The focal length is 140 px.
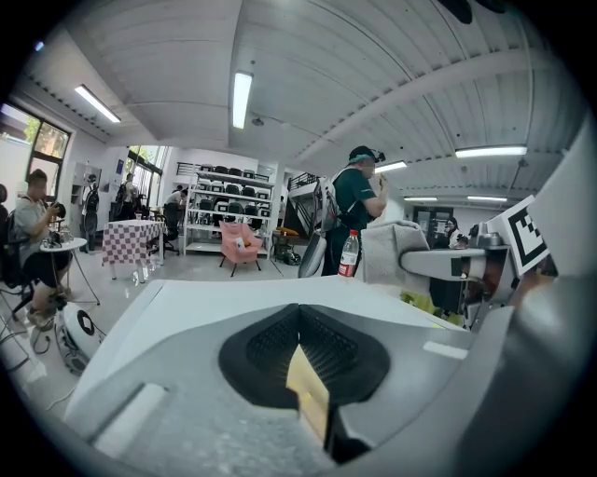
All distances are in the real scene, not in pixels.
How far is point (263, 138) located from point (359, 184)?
10.358ft

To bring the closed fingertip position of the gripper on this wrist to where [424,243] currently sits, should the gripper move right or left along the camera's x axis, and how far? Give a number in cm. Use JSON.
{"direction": "right", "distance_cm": 15.2}

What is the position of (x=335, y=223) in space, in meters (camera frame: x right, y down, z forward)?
(0.279, -0.093, 1.025)

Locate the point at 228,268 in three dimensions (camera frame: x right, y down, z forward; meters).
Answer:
(-1.335, 0.638, 2.504)

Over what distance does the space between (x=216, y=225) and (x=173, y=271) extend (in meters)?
1.624

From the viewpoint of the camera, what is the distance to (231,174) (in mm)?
3051

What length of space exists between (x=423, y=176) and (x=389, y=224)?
500.9 centimetres

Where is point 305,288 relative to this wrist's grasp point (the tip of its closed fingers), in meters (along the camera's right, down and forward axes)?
(0.020, 0.142, 0.391)

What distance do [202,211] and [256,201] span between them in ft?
4.269

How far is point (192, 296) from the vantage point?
0.320m

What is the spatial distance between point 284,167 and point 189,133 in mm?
2696

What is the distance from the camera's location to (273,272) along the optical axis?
271.9 cm

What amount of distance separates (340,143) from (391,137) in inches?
44.38

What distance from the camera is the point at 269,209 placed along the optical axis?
144.50 inches

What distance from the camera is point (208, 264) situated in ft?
8.263

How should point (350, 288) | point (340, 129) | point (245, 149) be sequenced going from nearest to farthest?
point (350, 288), point (340, 129), point (245, 149)

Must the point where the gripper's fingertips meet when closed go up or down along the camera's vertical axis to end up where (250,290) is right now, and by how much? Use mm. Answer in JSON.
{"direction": "down", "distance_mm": 124}

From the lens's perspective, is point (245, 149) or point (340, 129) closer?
point (340, 129)

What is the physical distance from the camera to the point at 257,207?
346.4 cm

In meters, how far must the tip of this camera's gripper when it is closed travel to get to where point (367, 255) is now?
0.123

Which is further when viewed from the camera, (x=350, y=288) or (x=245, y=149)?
(x=245, y=149)

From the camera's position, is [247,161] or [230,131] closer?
[230,131]

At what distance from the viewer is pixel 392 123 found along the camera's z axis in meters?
1.788

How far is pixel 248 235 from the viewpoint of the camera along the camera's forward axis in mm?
2786

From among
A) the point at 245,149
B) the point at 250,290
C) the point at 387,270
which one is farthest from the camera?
the point at 245,149

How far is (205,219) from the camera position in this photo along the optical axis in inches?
127.03

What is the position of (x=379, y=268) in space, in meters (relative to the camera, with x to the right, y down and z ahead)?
(0.115, 0.047, 0.180)
